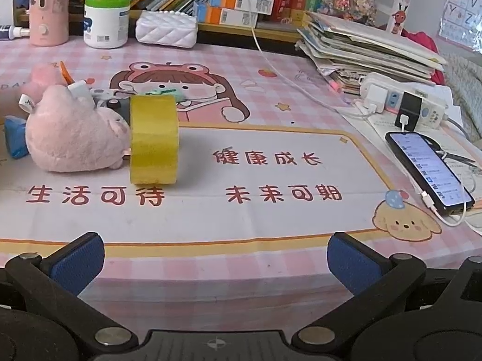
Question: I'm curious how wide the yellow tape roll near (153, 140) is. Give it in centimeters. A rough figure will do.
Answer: About 4cm across.

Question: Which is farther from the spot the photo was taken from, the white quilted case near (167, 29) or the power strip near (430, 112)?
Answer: The white quilted case, it's more distant.

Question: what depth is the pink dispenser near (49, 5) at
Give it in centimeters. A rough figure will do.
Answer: Close to 56cm.

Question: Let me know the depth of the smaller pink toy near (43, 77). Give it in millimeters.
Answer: I'd say 390mm.

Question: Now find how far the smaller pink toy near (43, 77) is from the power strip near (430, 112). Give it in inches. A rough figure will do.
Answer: Around 24in.

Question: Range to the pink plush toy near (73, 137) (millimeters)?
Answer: 298mm or so.

